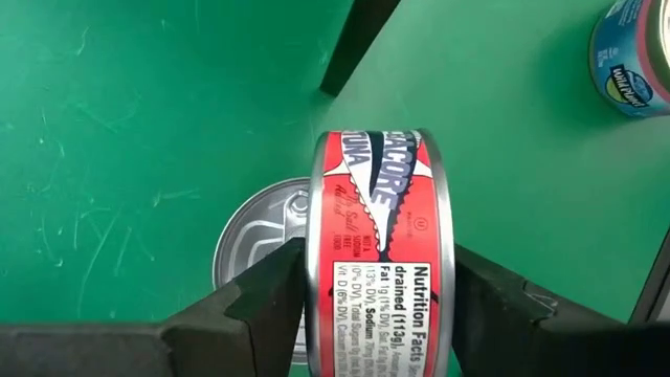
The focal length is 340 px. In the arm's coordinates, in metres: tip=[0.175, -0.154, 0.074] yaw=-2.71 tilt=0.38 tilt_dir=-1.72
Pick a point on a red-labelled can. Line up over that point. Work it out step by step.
Red-labelled can: pixel (379, 251)
Going straight down, the gripper lands at: (369, 250)
Gap right in the image ≈ -0.008 m (measured in the arm's xy plane; from this camera angle, the point appears right of the landing spot)
Gap up in the image ≈ 0.007 m
Image right, in the arm's axes = (cos(yaw), sin(yaw)) = (cos(-2.71), sin(-2.71)) = (-0.908, -0.418)
Image up, in the arm's axes = (-sin(yaw), cos(yaw)) = (0.418, -0.908)
Move = gap right · image right + gap up · image up = -0.008 · (-0.908, -0.418) + 0.007 · (0.418, -0.908) = (0.010, -0.003) m
Target = tip + move = (0.175, -0.154) + (0.010, -0.003) = (0.185, -0.157) m
Distance to move = √(0.010² + (-0.003)²) = 0.010 m
Lined up before the move (within 0.02 m)? 0.010 < 0.02, so yes
